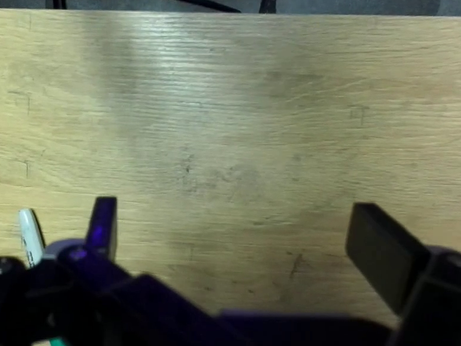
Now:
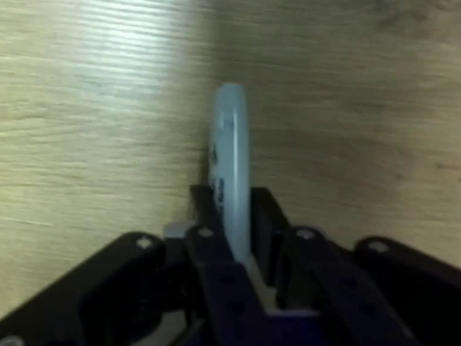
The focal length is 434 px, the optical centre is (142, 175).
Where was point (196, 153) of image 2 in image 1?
hidden
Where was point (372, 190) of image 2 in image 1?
[191, 296]
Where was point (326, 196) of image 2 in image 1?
hidden
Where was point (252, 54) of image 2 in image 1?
hidden
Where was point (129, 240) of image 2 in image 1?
on the gripper
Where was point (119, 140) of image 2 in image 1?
hidden
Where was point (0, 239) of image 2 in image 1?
out of view
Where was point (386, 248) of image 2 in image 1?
on the gripper
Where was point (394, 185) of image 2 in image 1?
[205, 293]
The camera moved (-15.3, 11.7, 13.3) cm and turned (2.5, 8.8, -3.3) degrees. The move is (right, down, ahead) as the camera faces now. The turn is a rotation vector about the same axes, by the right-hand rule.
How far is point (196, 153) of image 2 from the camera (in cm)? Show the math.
In image 1: hidden, so can't triangulate
Estimated depth ≈ 24.9 cm
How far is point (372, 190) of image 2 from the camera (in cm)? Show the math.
In image 1: (191, 296)
Lens distortion: small
Without the rotation = (191, 296) rotated by (-2.5, -8.8, 3.3) degrees = (117, 317)
Shift in x = 117 - 372 = -255 px
Pixels from centre = 117 - 142 = -25 px
Depth = (focal length · move right - pixels from centre · move ahead) / shift = (434 · (-15.3) - (-25) · 13.3) / (-255) = (-6640.2 - (-332.5)) / (-255) = -6307.7 / (-255) = 24.7 cm
